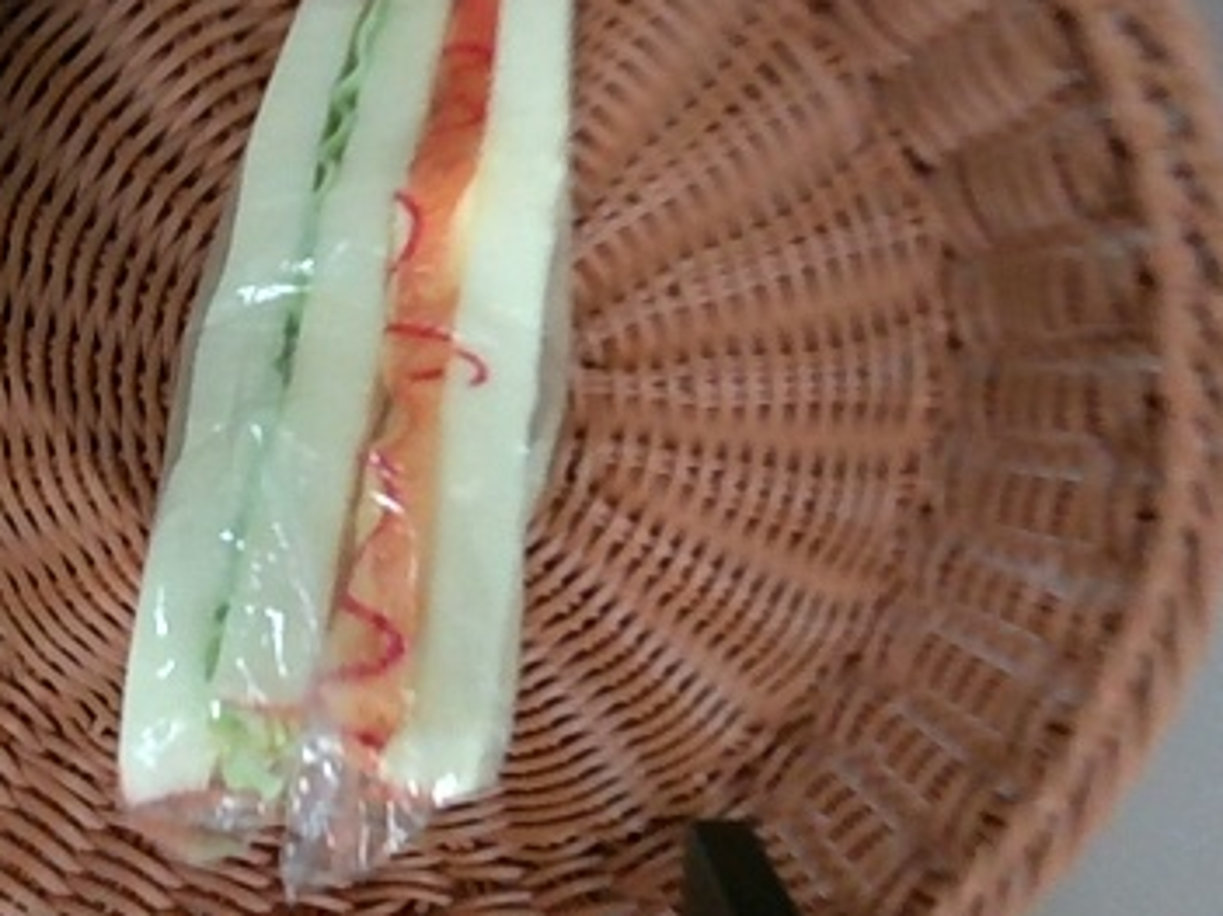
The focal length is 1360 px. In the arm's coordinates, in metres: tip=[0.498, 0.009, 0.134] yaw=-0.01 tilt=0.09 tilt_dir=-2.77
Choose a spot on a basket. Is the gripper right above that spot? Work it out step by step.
Basket: pixel (966, 451)
Where the gripper would land: (360, 836)
Offset right in the image ≈ 0.105 m
Offset up in the image ≈ 0.026 m
Image right, in the arm's axes = (cos(yaw), sin(yaw)) = (cos(-0.01), sin(-0.01)) = (1.000, -0.010)
Image up, in the arm's axes = (-sin(yaw), cos(yaw)) = (0.010, 1.000)
Move = offset right × image right + offset up × image up = 0.105 × (1.000, -0.010) + 0.026 × (0.010, 1.000) = (0.105, 0.025) m
New position = tip + move = (0.498, 0.009) + (0.105, 0.025) = (0.603, 0.034) m
Distance to move = √(0.105² + 0.025²) = 0.108 m
Lined up (within 0.02 m)? 0.108 ≥ 0.02, so no
